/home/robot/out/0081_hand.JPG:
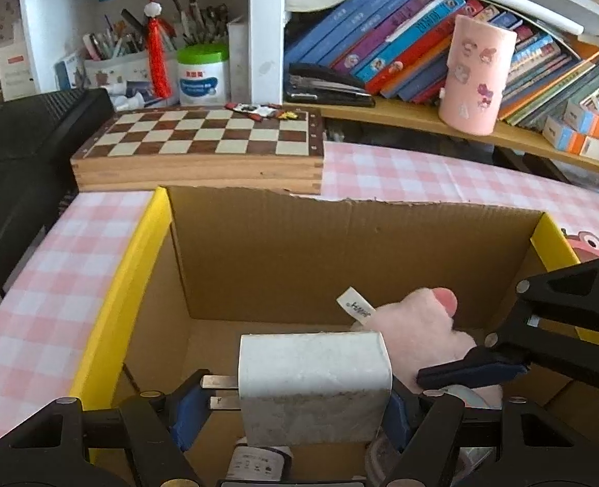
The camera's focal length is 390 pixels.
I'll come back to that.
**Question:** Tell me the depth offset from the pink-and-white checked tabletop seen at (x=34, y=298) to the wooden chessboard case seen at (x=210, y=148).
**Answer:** Approximately 4.2 in

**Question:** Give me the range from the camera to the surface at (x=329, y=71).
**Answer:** Approximately 20.3 in

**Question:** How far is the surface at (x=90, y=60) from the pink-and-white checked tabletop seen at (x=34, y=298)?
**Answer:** Approximately 20.1 in

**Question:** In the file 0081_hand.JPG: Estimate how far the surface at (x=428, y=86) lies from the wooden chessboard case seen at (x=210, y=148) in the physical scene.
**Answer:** Approximately 13.6 in

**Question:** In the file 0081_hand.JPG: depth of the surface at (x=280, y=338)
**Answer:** Approximately 4.7 in

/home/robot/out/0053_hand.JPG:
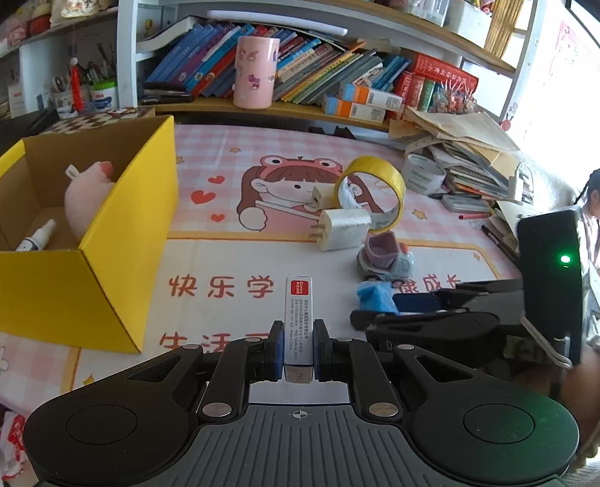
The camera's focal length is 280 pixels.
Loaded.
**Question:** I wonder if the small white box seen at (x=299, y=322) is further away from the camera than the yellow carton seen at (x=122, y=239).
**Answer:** No

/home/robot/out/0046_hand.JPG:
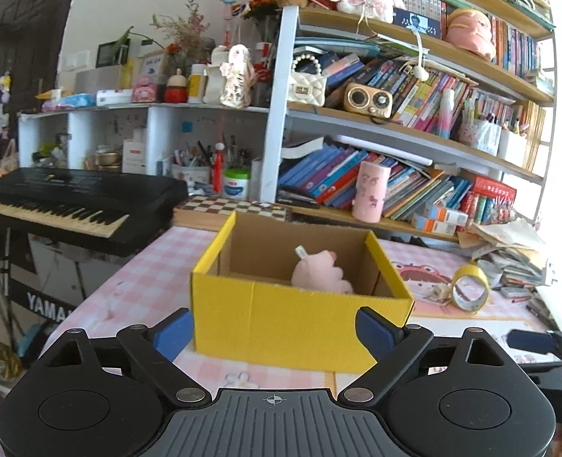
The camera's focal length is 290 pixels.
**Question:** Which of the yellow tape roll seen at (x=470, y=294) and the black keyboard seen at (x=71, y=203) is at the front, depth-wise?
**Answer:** The yellow tape roll

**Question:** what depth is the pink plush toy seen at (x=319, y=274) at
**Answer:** Approximately 16.2 in

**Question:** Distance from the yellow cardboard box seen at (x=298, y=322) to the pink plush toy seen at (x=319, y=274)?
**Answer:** Approximately 5.3 in

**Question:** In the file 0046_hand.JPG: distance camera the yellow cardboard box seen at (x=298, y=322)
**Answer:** Approximately 11.2 in

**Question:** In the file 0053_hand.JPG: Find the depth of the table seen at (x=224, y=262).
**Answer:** Approximately 10.9 in

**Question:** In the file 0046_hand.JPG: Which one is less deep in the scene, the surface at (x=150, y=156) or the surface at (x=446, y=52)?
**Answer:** The surface at (x=446, y=52)

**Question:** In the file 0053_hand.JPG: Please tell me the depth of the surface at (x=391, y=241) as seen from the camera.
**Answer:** Approximately 10.8 in

